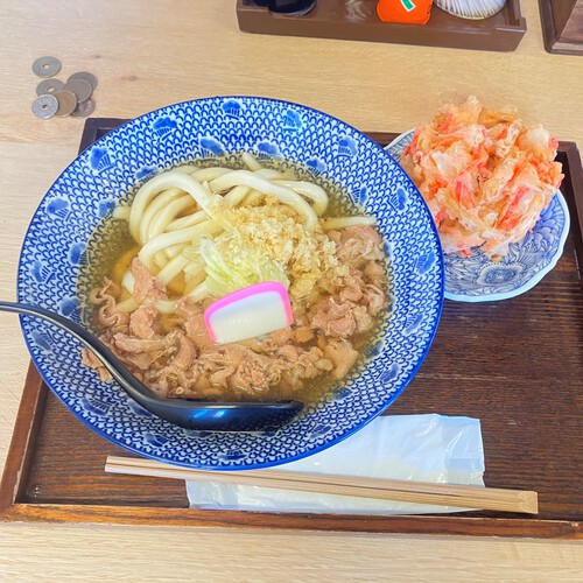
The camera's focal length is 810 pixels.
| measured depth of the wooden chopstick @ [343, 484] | 392 millimeters |
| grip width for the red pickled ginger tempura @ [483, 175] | 79 millimeters |
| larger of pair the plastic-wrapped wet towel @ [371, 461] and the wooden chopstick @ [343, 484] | the wooden chopstick |
